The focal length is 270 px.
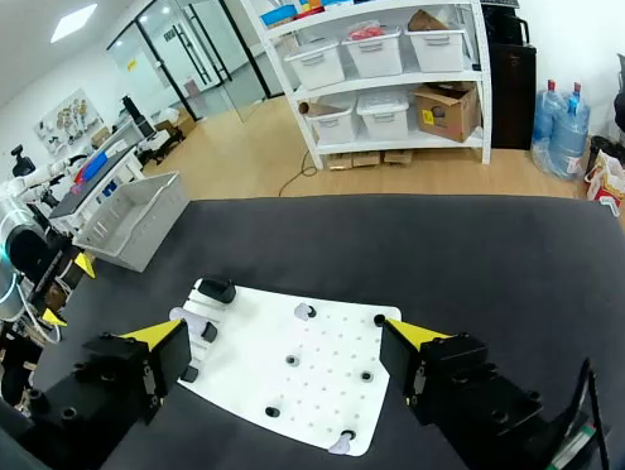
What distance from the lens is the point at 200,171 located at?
8.335ft

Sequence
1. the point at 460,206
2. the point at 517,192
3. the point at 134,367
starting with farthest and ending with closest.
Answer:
the point at 517,192 → the point at 460,206 → the point at 134,367

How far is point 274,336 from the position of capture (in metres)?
0.29

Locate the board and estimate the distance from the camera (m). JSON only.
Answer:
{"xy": [248, 367], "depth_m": 0.270}

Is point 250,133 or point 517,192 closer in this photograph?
point 517,192

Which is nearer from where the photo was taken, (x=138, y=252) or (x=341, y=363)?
(x=341, y=363)

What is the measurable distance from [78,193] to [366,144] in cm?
202.2

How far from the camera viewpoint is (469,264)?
27.3cm

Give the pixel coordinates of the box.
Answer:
[134, 220]

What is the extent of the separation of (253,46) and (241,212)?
134.05 inches

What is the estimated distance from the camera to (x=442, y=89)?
48.78 inches

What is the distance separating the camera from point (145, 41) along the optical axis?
8.973 feet

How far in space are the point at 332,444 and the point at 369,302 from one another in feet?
0.52

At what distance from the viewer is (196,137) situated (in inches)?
132.70

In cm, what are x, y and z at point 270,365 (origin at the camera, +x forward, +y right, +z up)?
(26.5, -4.4, -14.3)

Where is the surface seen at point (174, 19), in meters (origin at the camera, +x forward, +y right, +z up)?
(2.525, -1.926, 3.139)

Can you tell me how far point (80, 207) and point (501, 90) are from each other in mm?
2582

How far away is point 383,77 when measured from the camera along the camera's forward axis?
1201 millimetres

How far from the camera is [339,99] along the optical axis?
1.60 meters
